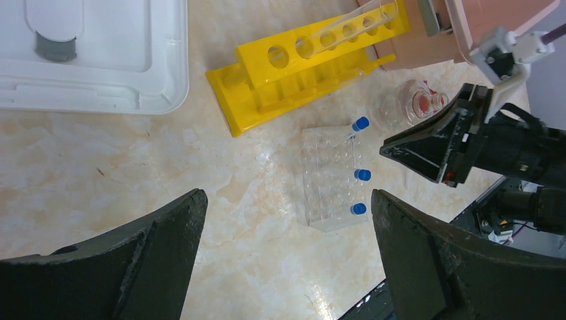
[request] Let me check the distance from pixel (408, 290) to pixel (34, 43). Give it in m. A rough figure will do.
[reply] I'd say 0.33 m.
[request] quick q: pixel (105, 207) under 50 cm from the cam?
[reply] Yes
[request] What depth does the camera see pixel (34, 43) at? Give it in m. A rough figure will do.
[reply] Roughly 0.24 m.
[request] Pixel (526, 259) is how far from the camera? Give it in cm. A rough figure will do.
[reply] I'd estimate 6 cm.
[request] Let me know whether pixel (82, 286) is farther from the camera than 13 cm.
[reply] No
